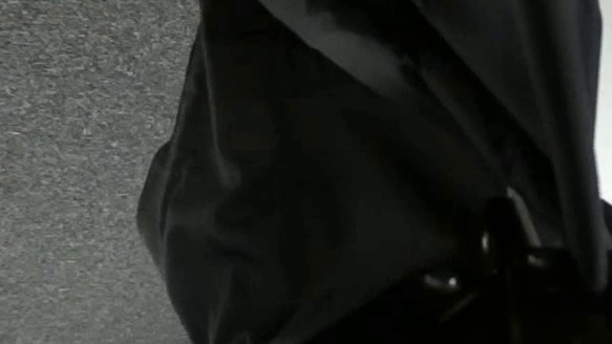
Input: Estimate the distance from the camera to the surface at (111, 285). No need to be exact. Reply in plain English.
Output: That's 2.7 m.
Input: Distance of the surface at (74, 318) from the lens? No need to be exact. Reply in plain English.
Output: It's 2.7 m away.
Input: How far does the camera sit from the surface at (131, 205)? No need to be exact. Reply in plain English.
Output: Estimated at 2.3 m.
